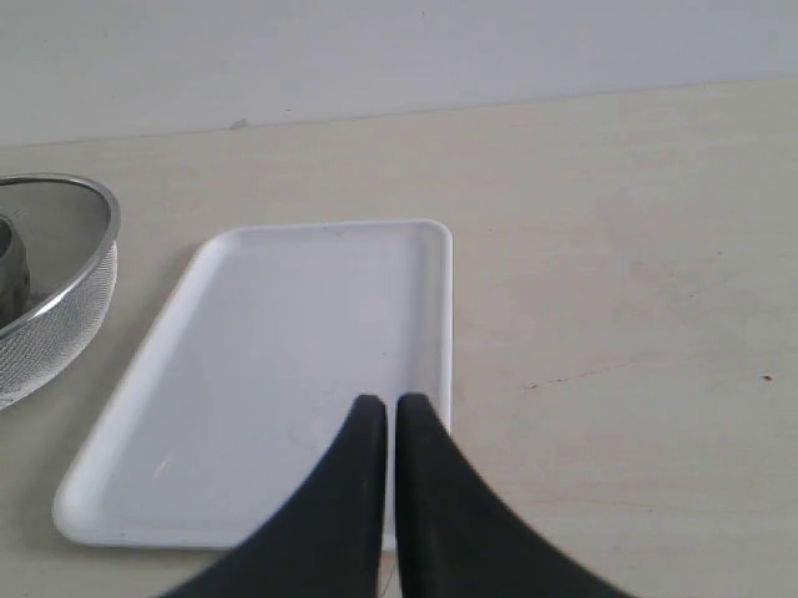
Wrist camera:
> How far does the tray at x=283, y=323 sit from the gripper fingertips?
Approx. 284 mm.
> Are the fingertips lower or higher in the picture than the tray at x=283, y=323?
Lower.
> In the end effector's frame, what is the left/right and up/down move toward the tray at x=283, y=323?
Left 70 mm, then down 95 mm.
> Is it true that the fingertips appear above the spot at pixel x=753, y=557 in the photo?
Yes.
